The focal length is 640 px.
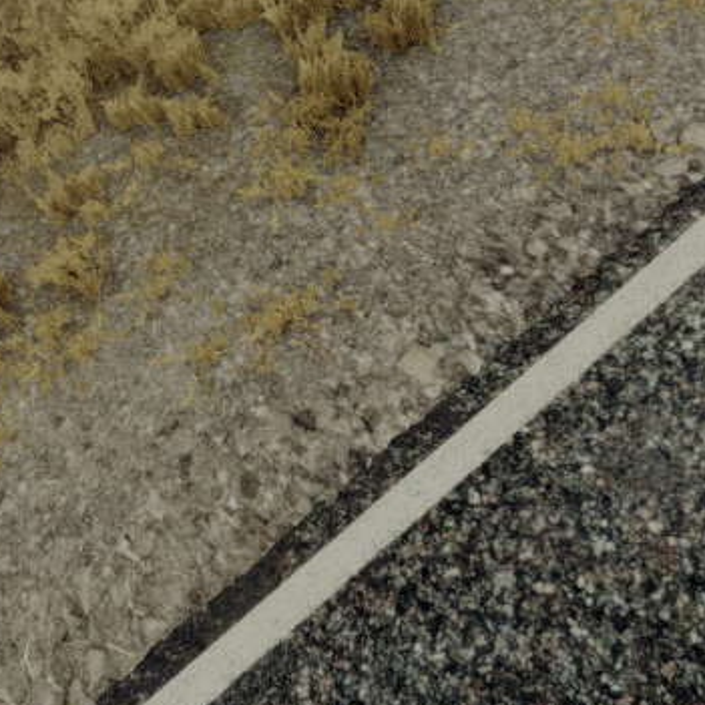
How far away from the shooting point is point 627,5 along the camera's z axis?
13.5 ft

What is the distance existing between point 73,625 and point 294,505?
1.19 m

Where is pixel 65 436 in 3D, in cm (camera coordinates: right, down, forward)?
(-161, 46, 350)

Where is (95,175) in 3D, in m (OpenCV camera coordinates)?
(-1.77, -1.21, 4.10)

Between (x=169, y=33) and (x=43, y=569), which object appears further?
(x=169, y=33)

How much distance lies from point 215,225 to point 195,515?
5.67 ft

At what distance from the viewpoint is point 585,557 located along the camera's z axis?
278cm

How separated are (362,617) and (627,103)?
305cm

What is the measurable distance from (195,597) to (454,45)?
3660 mm

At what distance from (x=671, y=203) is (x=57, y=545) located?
358 cm

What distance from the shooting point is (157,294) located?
3748 mm

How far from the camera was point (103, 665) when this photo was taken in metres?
3.00

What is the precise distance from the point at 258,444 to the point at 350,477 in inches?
19.8

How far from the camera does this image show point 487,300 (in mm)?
3444

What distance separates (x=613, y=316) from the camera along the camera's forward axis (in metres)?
3.17

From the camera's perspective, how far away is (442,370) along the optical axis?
3314mm

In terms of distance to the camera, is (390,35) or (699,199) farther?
(390,35)

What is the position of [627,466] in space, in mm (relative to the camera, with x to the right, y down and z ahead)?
(1079, 428, 2890)

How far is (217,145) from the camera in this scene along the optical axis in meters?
4.19

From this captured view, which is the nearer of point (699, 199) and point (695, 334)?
point (695, 334)

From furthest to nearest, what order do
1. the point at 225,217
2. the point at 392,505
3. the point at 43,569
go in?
the point at 225,217 > the point at 43,569 > the point at 392,505

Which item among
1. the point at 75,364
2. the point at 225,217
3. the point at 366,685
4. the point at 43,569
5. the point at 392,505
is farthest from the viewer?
the point at 225,217

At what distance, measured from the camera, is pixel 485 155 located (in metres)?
3.82
